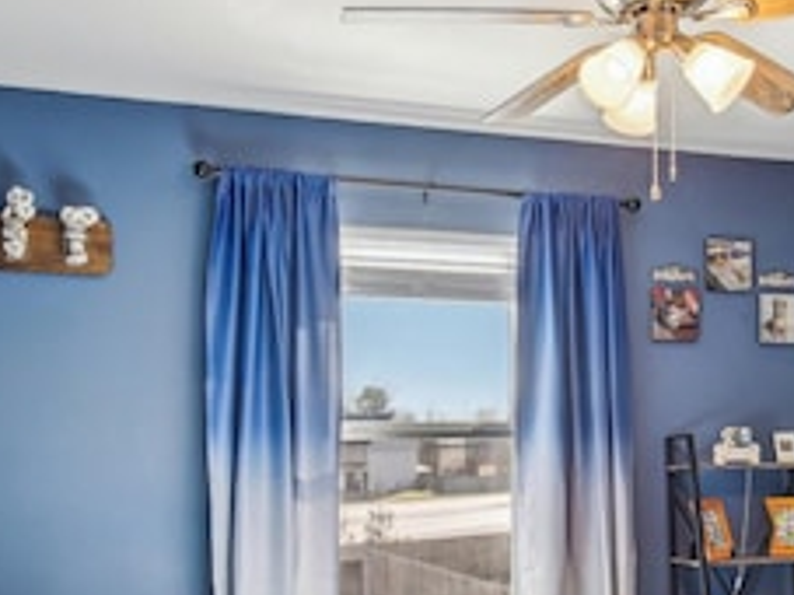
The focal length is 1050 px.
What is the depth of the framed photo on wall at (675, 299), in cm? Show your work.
Endpoints: (675, 265), (675, 343)
True size ~ 32.2 cm
Apparent size = 343 - 265 = 78 px
Depth = focal length * true size / apparent size = 1050 * 32.2 / 78 = 433.5 cm
